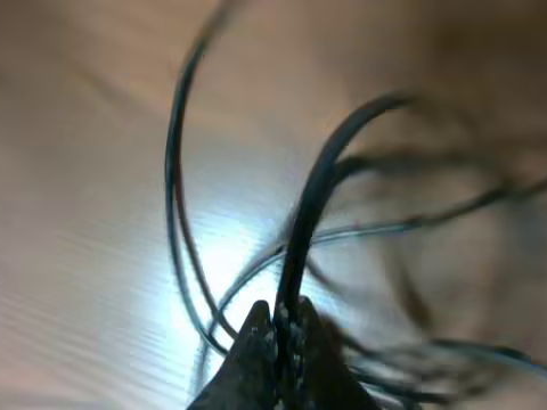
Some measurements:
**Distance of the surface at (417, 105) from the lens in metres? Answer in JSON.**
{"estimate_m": 0.183}

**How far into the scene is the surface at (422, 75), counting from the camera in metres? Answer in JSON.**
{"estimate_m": 0.181}

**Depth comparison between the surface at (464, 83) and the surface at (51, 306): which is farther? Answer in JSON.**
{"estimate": "surface at (51, 306)"}

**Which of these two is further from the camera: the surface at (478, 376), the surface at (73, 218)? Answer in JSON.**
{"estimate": "surface at (73, 218)"}

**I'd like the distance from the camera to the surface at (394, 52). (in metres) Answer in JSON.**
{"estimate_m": 0.182}

